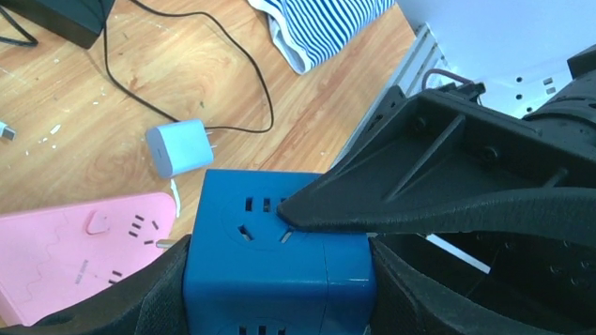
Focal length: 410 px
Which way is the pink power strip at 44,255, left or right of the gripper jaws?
Left
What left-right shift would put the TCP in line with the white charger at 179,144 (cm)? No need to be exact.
9 centimetres left
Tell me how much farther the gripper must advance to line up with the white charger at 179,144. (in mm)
About 155 millimetres
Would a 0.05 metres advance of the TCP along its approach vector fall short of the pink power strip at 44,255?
No
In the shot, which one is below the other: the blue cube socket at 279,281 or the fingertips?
The blue cube socket at 279,281
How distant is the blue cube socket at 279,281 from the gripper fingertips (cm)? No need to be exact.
About 3 centimetres
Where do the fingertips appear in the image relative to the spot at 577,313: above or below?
Above
